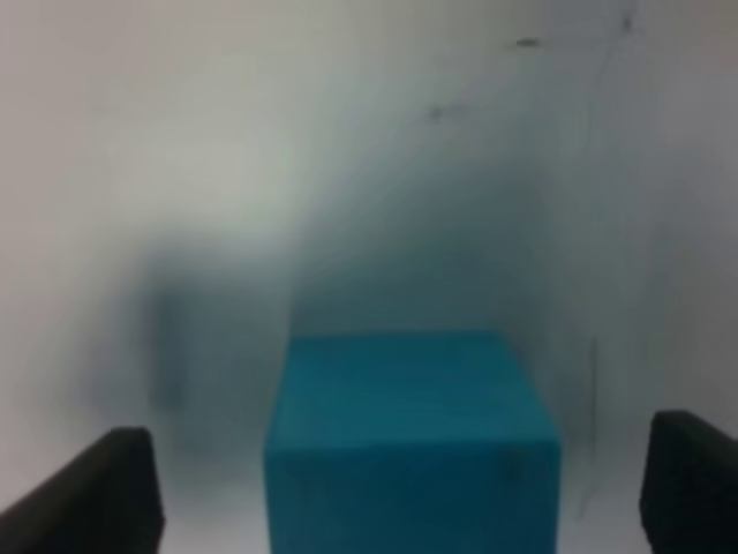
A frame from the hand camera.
Q: Tell me the distance between pixel x=575, y=373 and pixel x=483, y=191. (Unit: cm)
A: 3.9
Q: From the camera's point of view, is pixel x=575, y=373 or pixel x=678, y=427 farther away?
A: pixel x=575, y=373
Q: Is pixel x=640, y=398 less than 7 centimeters away from where the picture was taken?
A: no
Q: Checking: how far is pixel x=712, y=331 from my camera right now, in cm?
A: 13.1
Q: Depth reading at pixel x=660, y=443, in cm?
A: 11.3
Q: dist pixel x=640, y=398 to pixel x=660, y=443, in cm?
A: 2.2
Q: Is pixel x=483, y=191 in excess of 30 centimeters from the lens?
A: no
